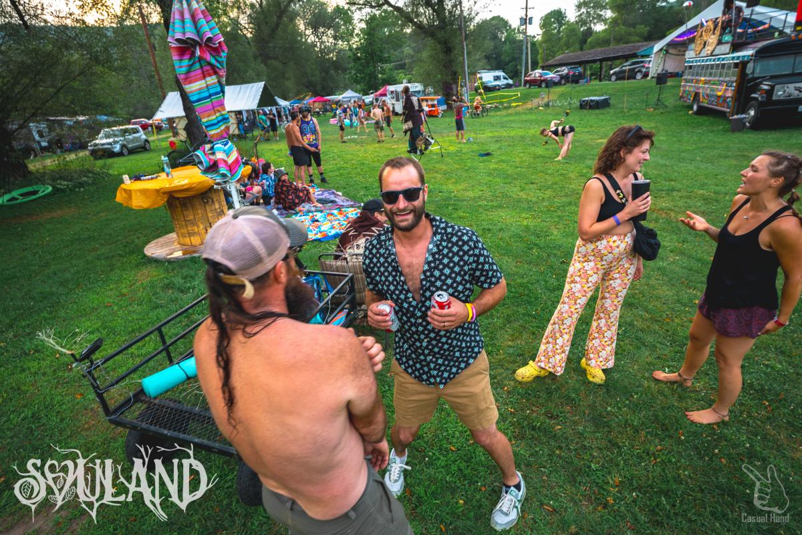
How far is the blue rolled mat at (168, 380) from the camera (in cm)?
273.2
